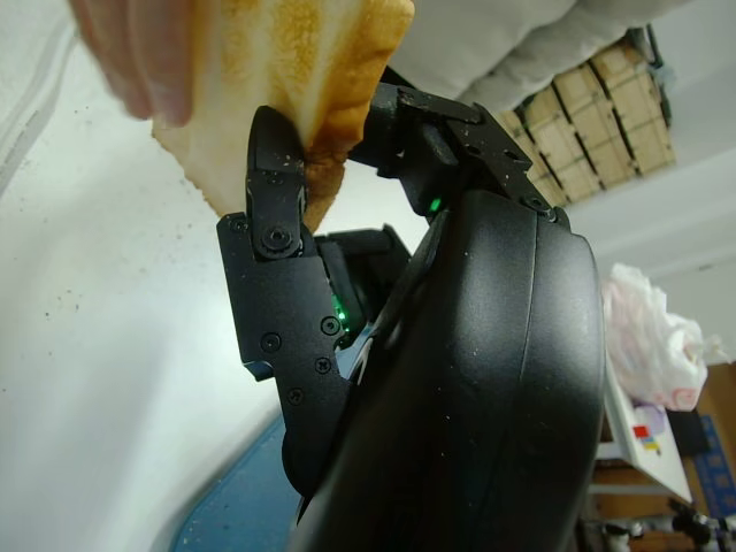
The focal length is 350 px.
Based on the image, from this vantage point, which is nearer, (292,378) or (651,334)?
(292,378)

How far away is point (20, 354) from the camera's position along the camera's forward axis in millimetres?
158

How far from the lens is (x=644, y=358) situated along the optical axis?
51.91 inches

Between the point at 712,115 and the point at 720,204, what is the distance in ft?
2.34

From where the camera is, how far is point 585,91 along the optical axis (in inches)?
89.30

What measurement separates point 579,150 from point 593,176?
28.0cm

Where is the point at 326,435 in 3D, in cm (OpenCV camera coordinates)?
(-0.6, 3.2, 6.7)

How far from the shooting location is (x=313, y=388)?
2.73 inches

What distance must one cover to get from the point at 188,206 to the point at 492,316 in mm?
243

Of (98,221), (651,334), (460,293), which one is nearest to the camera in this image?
(460,293)

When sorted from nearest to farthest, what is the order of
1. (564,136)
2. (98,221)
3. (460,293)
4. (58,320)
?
(460,293)
(58,320)
(98,221)
(564,136)

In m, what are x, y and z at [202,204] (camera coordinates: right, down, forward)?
(-0.114, -0.049, 0.258)

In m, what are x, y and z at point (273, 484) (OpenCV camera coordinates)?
(-0.052, 0.135, 0.217)

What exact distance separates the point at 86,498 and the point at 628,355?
1712mm

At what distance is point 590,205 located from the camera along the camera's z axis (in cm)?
282.3

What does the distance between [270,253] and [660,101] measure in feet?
10.49

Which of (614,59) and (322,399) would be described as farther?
(614,59)

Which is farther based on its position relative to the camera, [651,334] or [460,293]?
[651,334]

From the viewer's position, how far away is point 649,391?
131.4 cm

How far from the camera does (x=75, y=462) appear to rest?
15.9 centimetres

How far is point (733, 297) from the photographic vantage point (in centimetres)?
257.9

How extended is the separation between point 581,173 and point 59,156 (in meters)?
3.19

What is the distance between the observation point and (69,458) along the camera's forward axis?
6.22 inches
